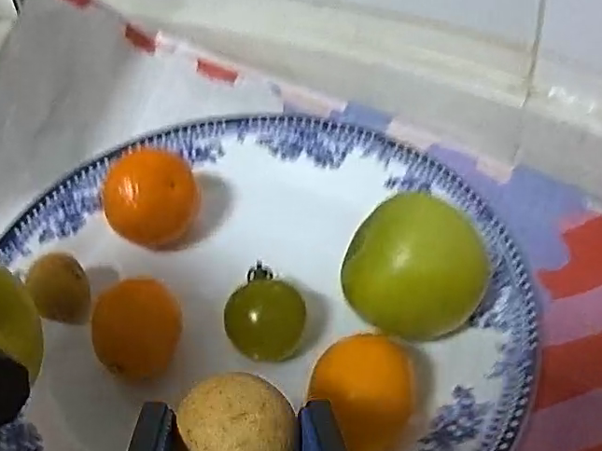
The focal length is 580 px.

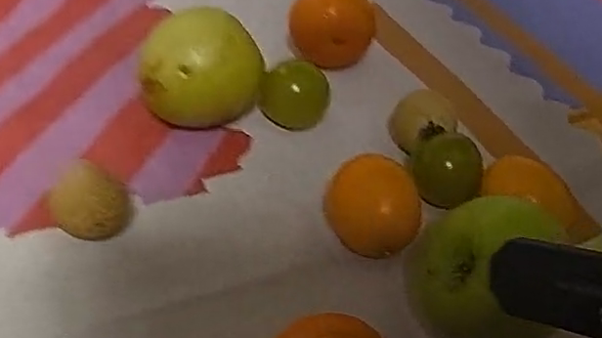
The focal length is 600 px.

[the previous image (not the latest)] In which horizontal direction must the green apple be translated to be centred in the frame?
left
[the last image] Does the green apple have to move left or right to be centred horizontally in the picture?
right
